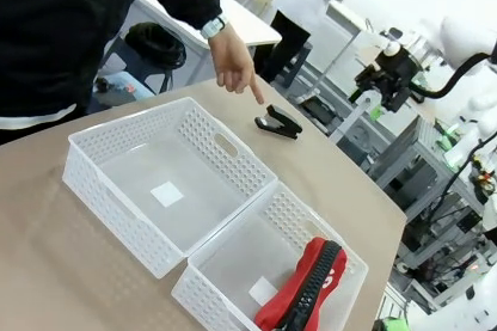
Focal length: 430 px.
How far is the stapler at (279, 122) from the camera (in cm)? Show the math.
Actual span ≈ 9.4 cm
Edges: (265, 116), (300, 133)
Span in pixels = √((300 - 265)² + (133 - 116)²) = 39 px
Distance from the camera = focal length · actual span / span in pixels = 430 · 9.4 / 39 = 103.6 cm
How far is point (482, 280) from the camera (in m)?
0.83
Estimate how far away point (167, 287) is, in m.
0.55
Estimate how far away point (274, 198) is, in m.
0.72
